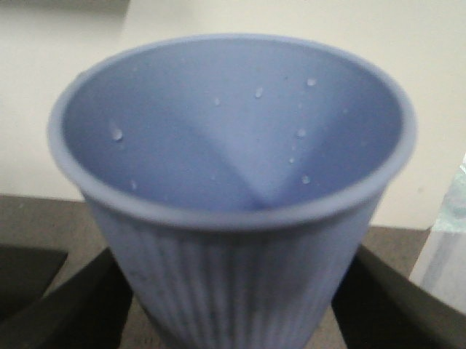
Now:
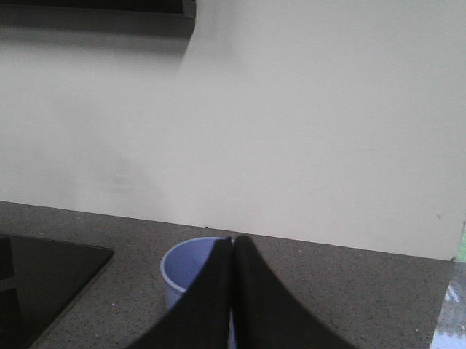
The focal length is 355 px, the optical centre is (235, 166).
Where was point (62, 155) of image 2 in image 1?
out of view
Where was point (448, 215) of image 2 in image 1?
[429, 188]
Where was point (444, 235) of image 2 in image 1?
[423, 206]
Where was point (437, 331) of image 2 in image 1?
hidden
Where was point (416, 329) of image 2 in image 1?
hidden
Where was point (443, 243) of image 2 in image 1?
[420, 214]
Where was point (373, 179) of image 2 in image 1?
hidden
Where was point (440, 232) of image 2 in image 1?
[419, 204]
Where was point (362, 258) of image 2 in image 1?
hidden
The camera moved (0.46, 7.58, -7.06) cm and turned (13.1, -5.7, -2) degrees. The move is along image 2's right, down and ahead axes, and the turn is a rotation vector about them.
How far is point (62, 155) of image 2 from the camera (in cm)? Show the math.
In image 1: out of view, so can't triangulate
Estimated depth ≈ 58.3 cm
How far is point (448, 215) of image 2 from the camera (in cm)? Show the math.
In image 1: (429, 188)
Lens distortion: small
With the camera's turn undone = (429, 188) rotated by (-13.1, 5.7, 2) degrees = (486, 285)
Shift in y = 285 − 215 = 70 px
Pixels from centre = 285 − 166 = 119 px
Depth = (focal length × move down − pixels from centre × move ahead) ÷ shift = (355 × 7.58 − 119 × (-7.06)) ÷ 70 = (2690.9 − (-840.14)) ÷ 70 = 3531.04 ÷ 70 = 50.4 cm
